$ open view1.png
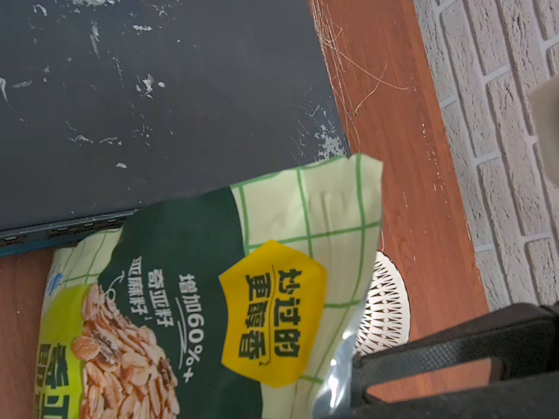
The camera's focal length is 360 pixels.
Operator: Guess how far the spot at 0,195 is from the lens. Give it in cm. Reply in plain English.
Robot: I'd say 20.3 cm.
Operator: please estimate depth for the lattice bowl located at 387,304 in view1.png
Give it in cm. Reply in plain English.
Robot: Depth: 36.3 cm.
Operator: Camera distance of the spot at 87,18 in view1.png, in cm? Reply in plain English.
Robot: 25.9 cm from the camera.
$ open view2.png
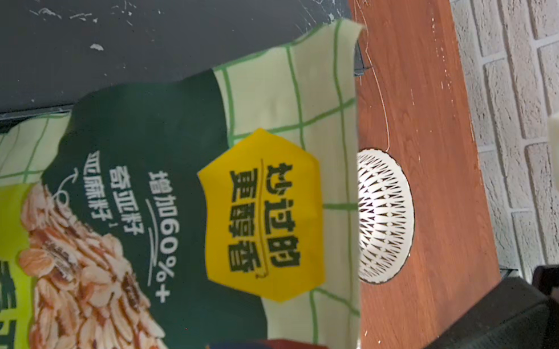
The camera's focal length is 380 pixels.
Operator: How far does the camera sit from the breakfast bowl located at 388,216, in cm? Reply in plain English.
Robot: Looks like 37.6 cm.
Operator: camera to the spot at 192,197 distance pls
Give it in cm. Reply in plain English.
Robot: Its depth is about 12.3 cm.
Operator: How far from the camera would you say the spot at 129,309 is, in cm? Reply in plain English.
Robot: Approximately 13.3 cm.
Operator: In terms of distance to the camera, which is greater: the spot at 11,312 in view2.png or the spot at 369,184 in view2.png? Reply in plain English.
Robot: The farther one is the spot at 369,184 in view2.png.
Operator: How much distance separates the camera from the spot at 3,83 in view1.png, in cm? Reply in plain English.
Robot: 22.1 cm from the camera.
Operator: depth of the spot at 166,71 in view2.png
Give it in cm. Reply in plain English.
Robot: Roughly 25.2 cm.
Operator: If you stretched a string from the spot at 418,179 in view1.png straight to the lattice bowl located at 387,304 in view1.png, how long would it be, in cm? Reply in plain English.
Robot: Just about 23.7 cm.
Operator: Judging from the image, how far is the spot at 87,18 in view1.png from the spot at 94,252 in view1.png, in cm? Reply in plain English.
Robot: Approximately 14.9 cm.
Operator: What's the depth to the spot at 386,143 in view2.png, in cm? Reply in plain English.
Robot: I'd estimate 44.7 cm.
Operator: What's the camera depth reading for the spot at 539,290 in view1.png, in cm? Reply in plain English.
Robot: 56.5 cm, roughly.
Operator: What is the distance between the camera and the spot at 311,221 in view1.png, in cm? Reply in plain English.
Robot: Its depth is about 10.9 cm.
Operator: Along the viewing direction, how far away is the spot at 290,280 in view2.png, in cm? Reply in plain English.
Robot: The depth is 10.5 cm.
